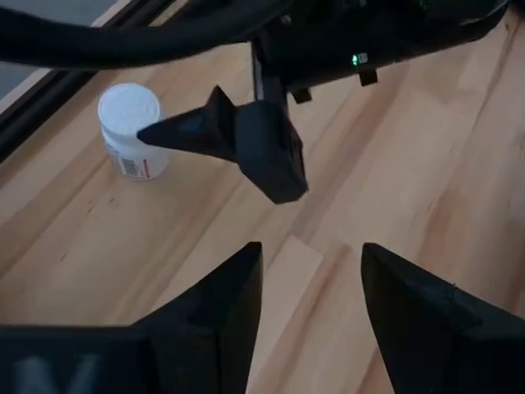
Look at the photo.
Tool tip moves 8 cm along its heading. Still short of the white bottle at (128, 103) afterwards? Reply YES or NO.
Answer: YES.
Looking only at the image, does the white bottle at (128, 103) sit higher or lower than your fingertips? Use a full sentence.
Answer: The white bottle at (128, 103) is higher in the image.
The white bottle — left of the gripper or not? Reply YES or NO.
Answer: YES.
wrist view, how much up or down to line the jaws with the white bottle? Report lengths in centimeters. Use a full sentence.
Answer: According to the wrist camera, the white bottle sits relative to the claw's center line at 3.3 cm up.
